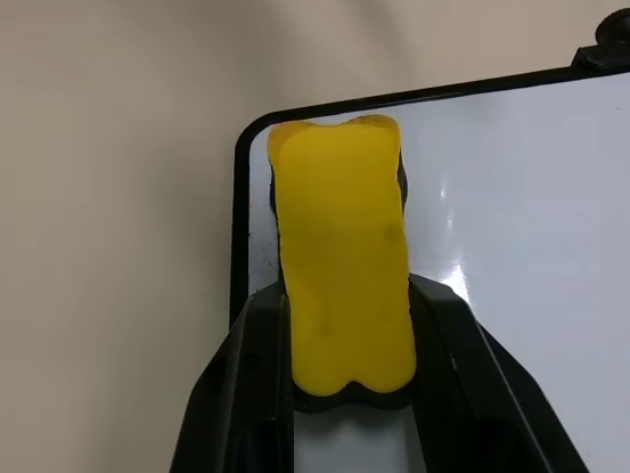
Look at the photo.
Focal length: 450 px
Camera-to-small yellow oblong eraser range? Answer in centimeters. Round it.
about 9 centimetres
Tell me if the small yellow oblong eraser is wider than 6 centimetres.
no
